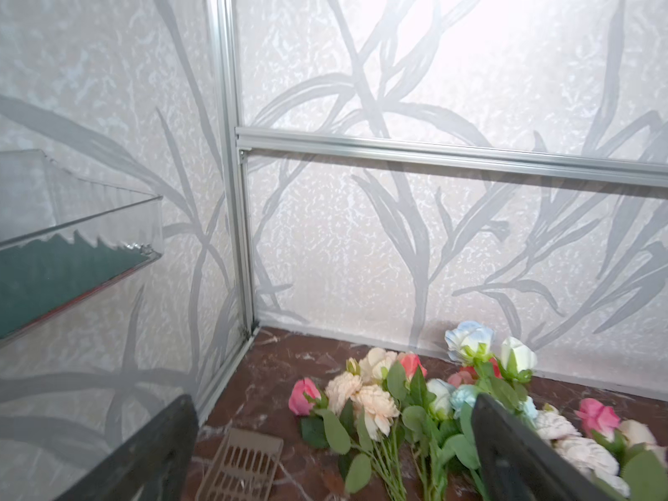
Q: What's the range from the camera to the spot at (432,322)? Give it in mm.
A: Roughly 615 mm.
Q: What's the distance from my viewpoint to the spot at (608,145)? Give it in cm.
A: Roughly 43.7 cm.
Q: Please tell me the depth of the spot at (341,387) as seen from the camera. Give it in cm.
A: Roughly 45.9 cm.
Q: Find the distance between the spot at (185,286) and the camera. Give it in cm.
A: Roughly 46.9 cm.
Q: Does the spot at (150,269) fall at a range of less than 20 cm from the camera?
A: No.
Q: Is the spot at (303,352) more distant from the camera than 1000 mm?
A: No.
